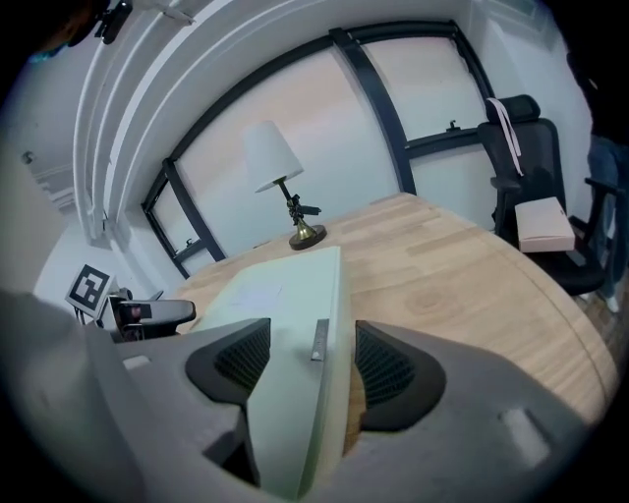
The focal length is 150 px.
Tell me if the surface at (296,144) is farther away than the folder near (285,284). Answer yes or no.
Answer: Yes.
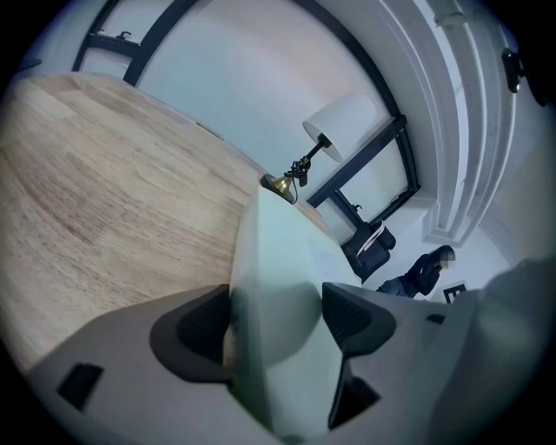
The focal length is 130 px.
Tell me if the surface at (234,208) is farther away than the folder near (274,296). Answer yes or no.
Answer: Yes.
